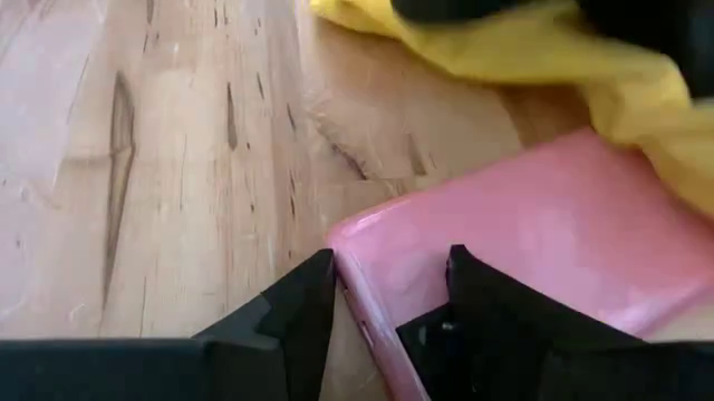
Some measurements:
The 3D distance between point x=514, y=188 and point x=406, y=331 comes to 0.060 metres.
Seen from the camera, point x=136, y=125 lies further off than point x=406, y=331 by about 0.026 metres.
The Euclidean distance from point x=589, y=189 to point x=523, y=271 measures 0.042 metres.
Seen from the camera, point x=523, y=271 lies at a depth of 0.106 metres.
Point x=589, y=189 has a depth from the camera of 0.122 metres.
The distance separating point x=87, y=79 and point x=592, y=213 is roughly 0.181 metres.
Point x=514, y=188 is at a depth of 0.119 metres.
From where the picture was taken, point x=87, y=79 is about 0.128 metres away.
